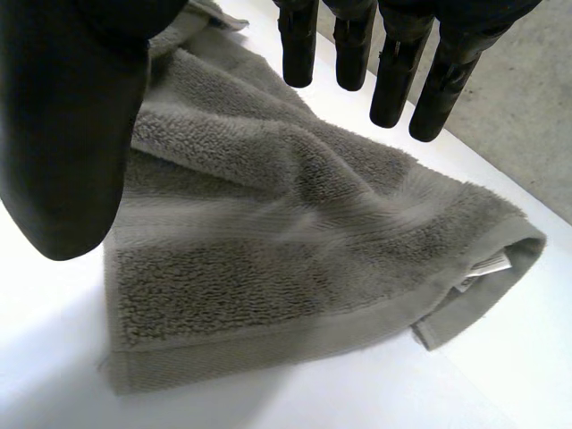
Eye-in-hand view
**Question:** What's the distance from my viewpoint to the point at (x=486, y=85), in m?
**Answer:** 0.624 metres

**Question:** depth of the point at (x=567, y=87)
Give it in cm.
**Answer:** 56.2 centimetres

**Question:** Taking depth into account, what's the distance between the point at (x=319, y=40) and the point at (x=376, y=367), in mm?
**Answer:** 670 millimetres

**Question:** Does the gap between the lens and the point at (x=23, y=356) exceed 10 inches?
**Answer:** nope

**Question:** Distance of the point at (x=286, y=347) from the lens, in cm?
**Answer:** 19.2 centimetres

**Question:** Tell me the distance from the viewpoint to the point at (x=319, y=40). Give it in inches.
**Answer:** 28.1 inches

